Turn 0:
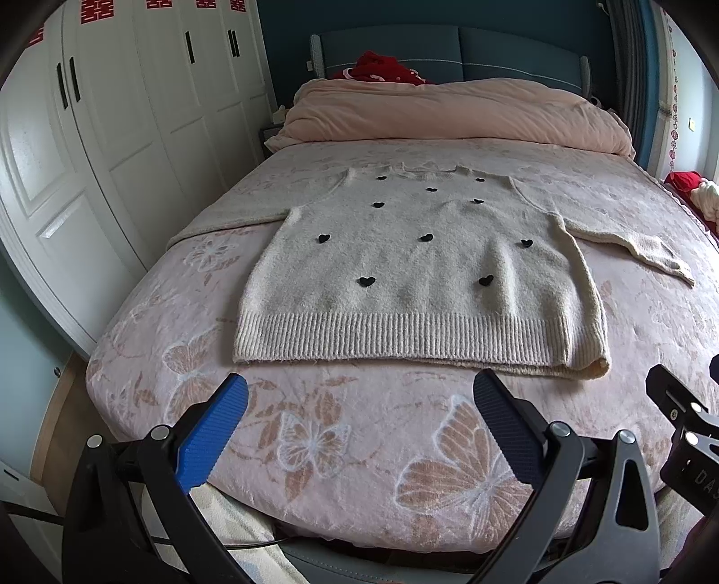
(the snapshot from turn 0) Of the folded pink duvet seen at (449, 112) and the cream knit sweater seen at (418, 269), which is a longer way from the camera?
The folded pink duvet.
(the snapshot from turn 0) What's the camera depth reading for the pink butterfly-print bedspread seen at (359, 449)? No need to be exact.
8 inches.
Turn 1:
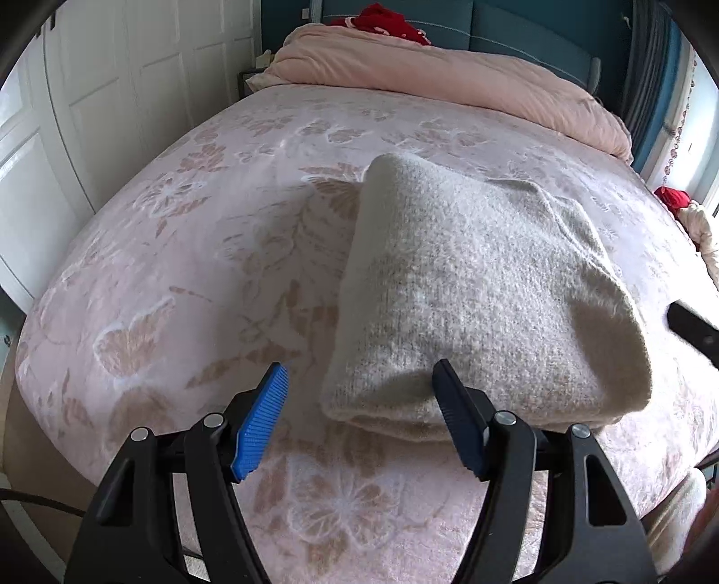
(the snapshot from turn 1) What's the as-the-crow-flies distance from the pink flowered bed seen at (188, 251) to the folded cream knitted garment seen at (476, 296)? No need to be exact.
10 inches.
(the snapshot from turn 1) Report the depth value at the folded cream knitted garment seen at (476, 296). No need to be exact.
5 inches.
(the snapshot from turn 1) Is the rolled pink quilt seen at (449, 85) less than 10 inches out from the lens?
No.
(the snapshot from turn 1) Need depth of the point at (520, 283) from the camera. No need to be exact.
6 inches.
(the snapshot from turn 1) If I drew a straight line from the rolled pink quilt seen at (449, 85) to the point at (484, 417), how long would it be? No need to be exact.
37 inches.
